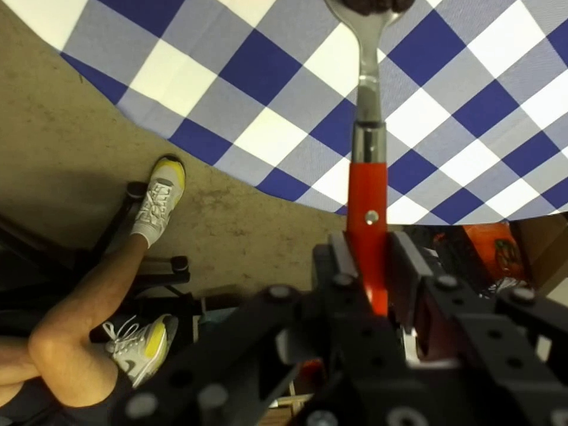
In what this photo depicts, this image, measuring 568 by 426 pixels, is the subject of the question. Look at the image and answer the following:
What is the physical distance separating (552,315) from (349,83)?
0.784ft

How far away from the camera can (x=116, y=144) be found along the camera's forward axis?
119.7 centimetres

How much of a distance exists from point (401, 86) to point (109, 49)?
0.668ft

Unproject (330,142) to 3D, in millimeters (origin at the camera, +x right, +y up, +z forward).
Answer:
(38, 58, 355)

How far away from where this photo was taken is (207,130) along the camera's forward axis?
32.7 centimetres

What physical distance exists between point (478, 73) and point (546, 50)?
0.168ft

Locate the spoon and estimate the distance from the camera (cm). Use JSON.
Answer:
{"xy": [368, 151], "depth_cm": 15.9}

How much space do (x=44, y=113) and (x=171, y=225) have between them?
20.14 inches

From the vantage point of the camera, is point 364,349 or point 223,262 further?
point 223,262

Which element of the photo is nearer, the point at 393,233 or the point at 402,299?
the point at 402,299

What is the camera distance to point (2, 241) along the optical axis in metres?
1.286

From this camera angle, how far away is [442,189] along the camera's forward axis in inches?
16.62

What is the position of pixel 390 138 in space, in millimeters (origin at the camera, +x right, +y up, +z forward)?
(89, 63, 362)

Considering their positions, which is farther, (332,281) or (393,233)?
(393,233)

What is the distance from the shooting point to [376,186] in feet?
0.521

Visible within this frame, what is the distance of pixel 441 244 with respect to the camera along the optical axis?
1512 mm

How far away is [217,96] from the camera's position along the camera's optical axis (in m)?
0.307

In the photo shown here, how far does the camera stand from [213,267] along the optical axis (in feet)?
5.476
